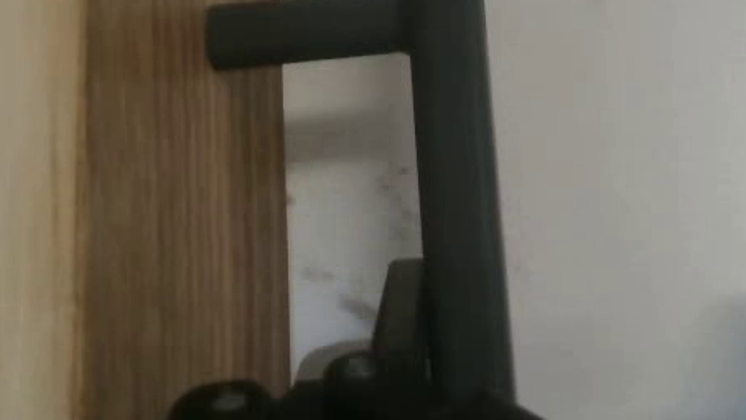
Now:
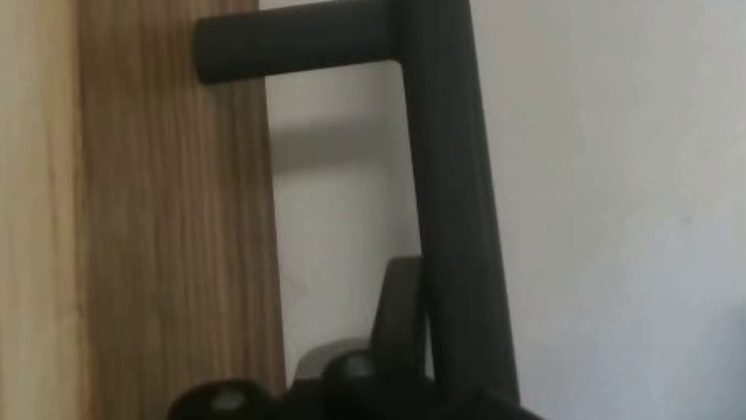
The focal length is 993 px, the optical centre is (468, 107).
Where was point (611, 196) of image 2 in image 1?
out of view
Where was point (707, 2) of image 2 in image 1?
out of view
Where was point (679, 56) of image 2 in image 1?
out of view
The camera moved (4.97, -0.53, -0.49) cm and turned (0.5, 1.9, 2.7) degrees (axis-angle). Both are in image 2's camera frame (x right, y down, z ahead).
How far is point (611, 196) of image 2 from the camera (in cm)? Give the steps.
In image 1: out of view, so can't triangulate
Depth ≈ 25.4 cm
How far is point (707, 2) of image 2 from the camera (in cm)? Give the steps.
In image 1: out of view, so can't triangulate
Depth ≈ 26.3 cm
